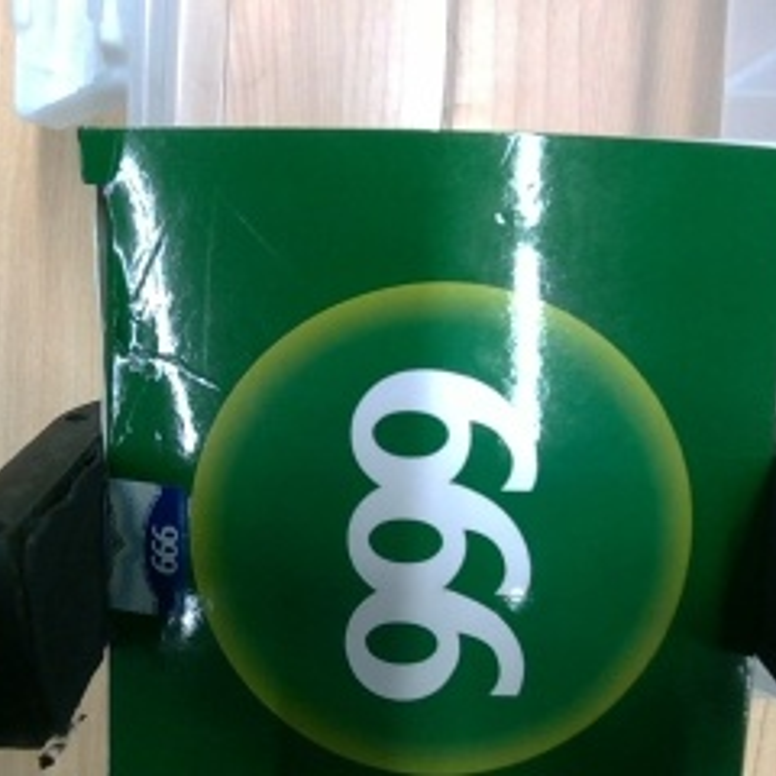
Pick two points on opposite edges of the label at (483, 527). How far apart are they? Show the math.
Physical size: about 5.5 cm
Endpoints: (192, 527), (690, 527)
Size in the image = 690 - 192 = 498 px
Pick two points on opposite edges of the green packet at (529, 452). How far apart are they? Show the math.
Physical size: about 7.4 cm
Endpoints: (108, 452), (771, 452)
Size in the image = 771 - 108 = 663 px
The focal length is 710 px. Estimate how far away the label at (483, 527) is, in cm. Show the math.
Depth = focal length * physical size / size in the image = 710 * 5.5 / 498 = 7.8 cm
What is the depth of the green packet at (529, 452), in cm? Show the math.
Depth = focal length * physical size / size in the image = 710 * 7.4 / 663 = 7.9 cm
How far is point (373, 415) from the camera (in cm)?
7.5
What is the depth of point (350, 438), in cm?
7.6
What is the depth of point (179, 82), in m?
0.231
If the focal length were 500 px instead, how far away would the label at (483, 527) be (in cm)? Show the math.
Depth = focal length * physical size / size in the image = 500 * 5.5 / 498 = 5.5 cm
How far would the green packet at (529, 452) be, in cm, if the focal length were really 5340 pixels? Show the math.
Depth = focal length * physical size / size in the image = 5340 * 7.4 / 663 = 59.6 cm
